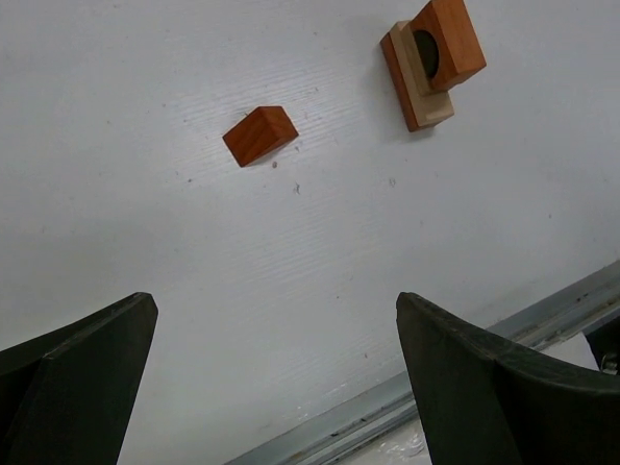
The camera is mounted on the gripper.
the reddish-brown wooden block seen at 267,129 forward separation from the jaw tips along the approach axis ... 0.188 m.
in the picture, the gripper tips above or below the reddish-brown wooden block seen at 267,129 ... Below.
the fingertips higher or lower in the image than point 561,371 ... Higher.
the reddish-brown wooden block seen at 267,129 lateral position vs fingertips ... Left by 0.010 m.
